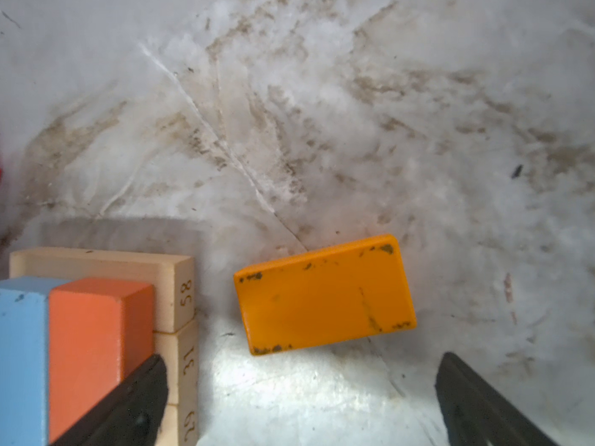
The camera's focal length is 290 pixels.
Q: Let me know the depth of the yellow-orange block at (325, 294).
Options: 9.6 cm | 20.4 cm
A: 9.6 cm
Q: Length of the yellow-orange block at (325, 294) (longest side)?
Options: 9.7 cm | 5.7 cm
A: 5.7 cm
